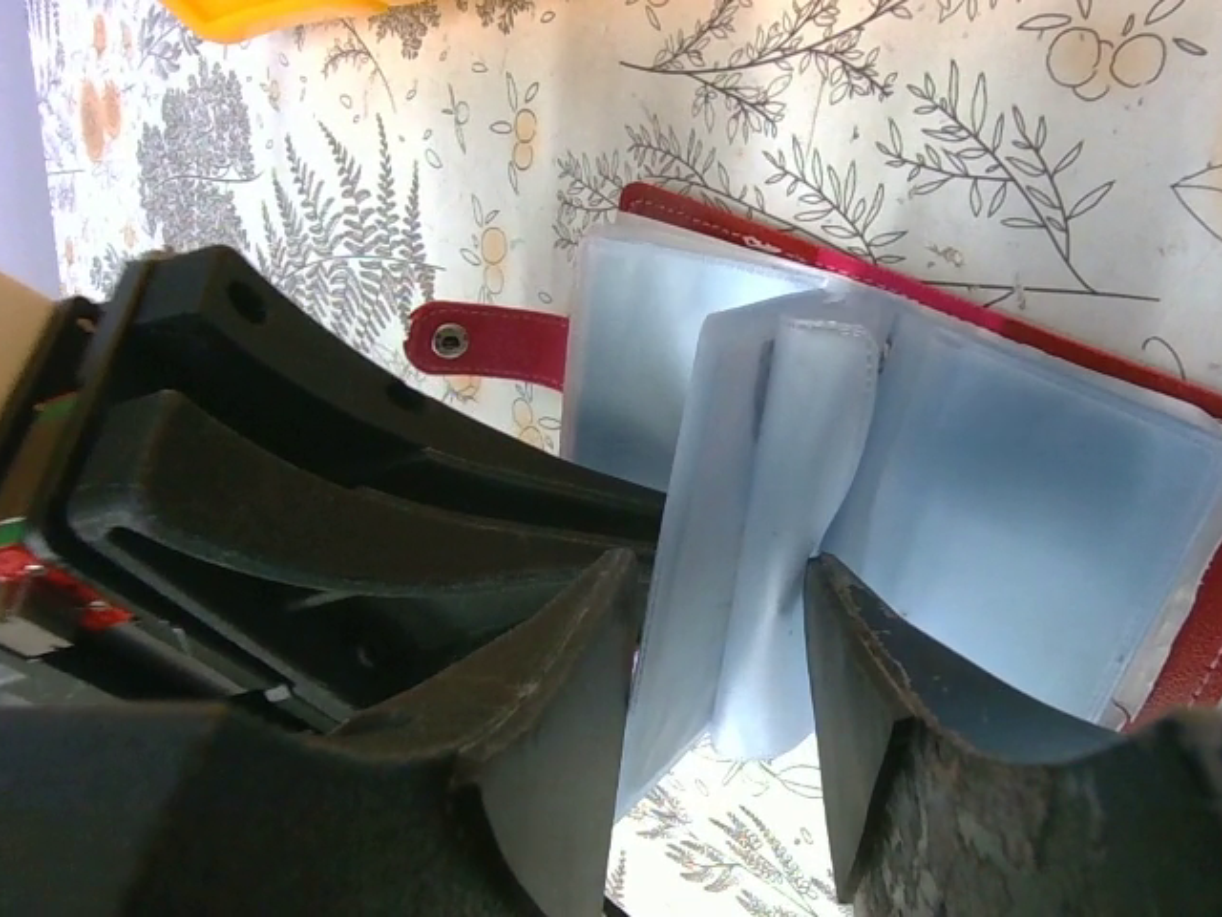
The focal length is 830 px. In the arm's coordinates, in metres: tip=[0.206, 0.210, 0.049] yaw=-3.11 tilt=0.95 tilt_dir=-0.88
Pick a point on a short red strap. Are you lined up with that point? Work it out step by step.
Short red strap: at (493, 342)
Where the gripper would land, going straight down: (767, 553)
Gap right in the image ≈ -0.091 m
Gap up in the image ≈ 0.039 m
Image right, in the arm's axes = (cos(yaw), sin(yaw)) = (cos(-3.11), sin(-3.11)) = (-1.000, -0.032)
Image up, in the arm's axes = (-sin(yaw), cos(yaw)) = (0.032, -1.000)
Move = gap right * image right + gap up * image up = -0.091 * (-1.000, -0.032) + 0.039 * (0.032, -1.000) = (0.092, -0.036) m
Goal = tip + move = (0.206, 0.210) + (0.092, -0.036) = (0.298, 0.174) m
Length of the move = sqrt(0.092^2 + (-0.036)^2) = 0.099 m
Lined up (within 0.02 m)? 0.099 >= 0.02, so no
